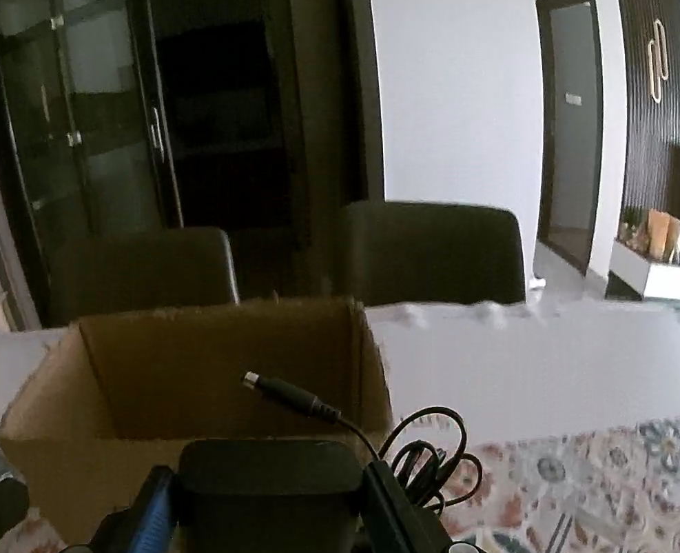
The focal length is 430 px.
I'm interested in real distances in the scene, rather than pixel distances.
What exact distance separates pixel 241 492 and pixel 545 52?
4.001 m

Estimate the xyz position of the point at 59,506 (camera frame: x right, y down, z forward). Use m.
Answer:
(-0.174, 0.139, 0.194)

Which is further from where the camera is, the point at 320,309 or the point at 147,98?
the point at 147,98

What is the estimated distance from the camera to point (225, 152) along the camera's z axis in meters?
1.490

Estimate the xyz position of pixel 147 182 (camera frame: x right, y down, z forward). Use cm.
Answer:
(-68.0, -37.0, 142.3)

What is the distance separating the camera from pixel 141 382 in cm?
32.3

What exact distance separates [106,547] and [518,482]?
359 mm

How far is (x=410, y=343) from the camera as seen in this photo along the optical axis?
0.543 m

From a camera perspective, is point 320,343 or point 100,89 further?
point 100,89

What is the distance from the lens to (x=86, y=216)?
4.744 ft

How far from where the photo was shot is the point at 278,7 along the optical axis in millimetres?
1329

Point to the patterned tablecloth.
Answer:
(661, 509)

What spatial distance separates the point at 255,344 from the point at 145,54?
137.6 centimetres

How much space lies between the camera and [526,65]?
4.124ft

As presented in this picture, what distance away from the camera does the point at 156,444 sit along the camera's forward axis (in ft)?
0.575

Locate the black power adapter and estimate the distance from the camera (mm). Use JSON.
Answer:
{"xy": [272, 509], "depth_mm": 96}

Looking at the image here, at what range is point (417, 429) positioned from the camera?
1.293 feet

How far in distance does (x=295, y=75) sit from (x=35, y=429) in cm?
148.8

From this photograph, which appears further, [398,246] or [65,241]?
[65,241]

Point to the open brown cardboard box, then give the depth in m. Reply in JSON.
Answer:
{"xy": [193, 413], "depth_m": 0.342}
